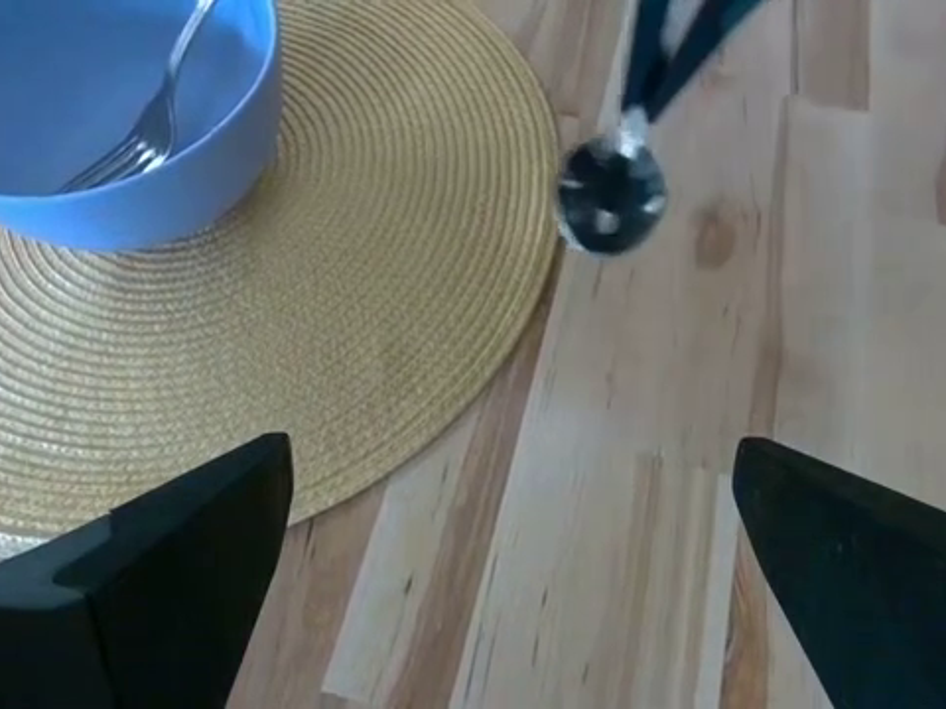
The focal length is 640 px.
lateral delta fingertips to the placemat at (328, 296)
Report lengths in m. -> left by 0.073
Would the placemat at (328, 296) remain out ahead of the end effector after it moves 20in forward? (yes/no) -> no
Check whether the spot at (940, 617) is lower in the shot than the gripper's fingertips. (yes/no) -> yes
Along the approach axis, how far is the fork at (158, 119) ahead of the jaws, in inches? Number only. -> 9.0
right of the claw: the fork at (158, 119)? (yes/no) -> no
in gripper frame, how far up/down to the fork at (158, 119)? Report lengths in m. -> up by 0.061
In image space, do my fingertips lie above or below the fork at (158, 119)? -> below
